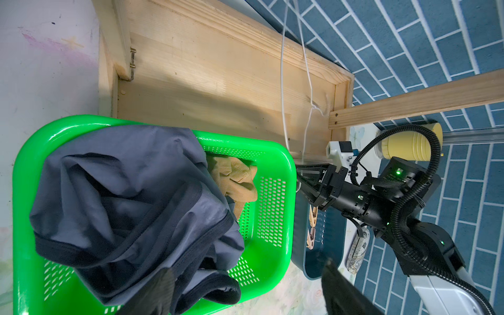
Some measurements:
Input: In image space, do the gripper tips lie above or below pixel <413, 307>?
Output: The gripper tips appear above pixel <413, 307> in the camera image.
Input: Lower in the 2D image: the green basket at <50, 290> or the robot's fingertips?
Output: In the 2D image, the green basket at <50, 290> appears lower than the robot's fingertips.
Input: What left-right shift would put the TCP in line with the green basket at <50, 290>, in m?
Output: Roughly 0.227 m to the left.
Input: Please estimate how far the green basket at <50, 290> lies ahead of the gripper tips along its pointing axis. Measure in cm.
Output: Roughly 6.0 cm.
